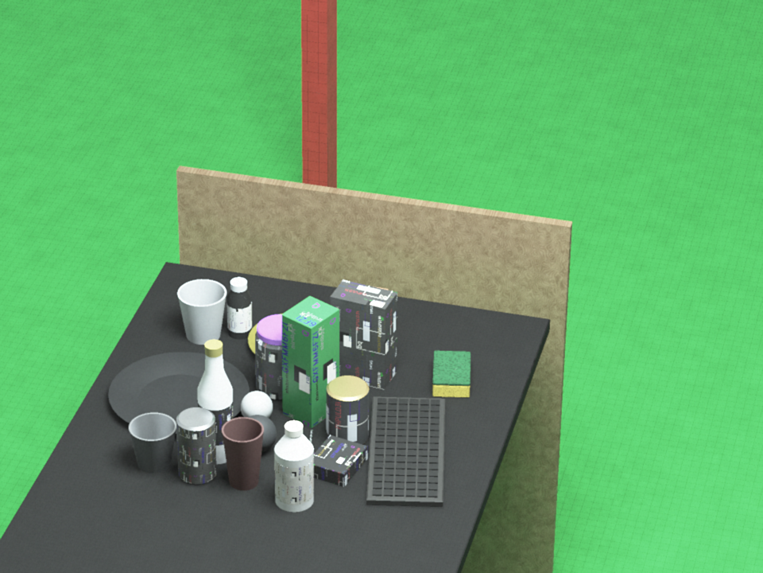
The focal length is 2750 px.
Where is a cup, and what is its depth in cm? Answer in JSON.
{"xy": [202, 309], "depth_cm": 502.7}
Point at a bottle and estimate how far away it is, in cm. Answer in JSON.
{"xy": [239, 309], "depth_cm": 506.3}
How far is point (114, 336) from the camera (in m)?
6.575
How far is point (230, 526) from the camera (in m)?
4.634
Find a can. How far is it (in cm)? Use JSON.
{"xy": [348, 409], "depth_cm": 476.8}
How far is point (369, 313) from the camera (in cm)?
489.0
